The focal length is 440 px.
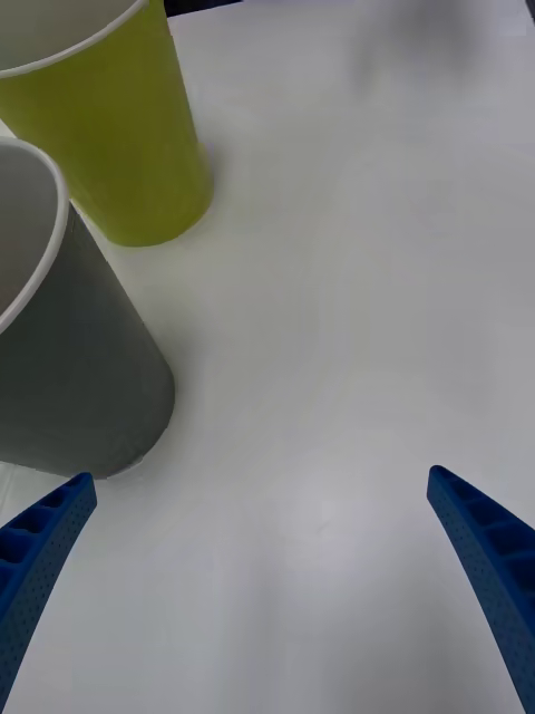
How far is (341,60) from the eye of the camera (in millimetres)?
636

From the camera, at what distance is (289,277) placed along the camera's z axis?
478 mm

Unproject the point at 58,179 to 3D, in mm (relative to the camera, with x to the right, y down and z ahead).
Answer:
(-122, -106, 256)

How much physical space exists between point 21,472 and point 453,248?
48.9 cm

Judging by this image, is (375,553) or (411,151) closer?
(375,553)

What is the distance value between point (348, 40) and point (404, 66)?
0.377ft

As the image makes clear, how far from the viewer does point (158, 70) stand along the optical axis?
0.395 m

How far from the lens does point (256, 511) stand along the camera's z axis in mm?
374

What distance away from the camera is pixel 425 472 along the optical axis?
1.182ft

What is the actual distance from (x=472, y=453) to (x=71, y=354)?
312 millimetres

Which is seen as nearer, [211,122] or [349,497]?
[349,497]

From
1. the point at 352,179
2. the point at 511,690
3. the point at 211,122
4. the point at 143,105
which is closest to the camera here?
the point at 511,690

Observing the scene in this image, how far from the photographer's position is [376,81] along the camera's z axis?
0.599 meters

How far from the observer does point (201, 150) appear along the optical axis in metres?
0.518

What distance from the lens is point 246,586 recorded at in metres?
0.349

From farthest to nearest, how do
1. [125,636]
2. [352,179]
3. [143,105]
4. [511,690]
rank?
1. [352,179]
2. [143,105]
3. [125,636]
4. [511,690]

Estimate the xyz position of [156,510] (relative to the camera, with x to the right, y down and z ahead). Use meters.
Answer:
(-0.098, 0.136, 0.393)

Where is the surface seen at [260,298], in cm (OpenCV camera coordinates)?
(-0.6, -6.6, 47.4)

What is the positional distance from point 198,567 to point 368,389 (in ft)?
0.695

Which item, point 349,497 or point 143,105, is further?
point 143,105

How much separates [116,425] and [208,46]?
699 mm

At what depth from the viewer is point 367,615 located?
0.324m

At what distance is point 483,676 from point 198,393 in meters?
0.315
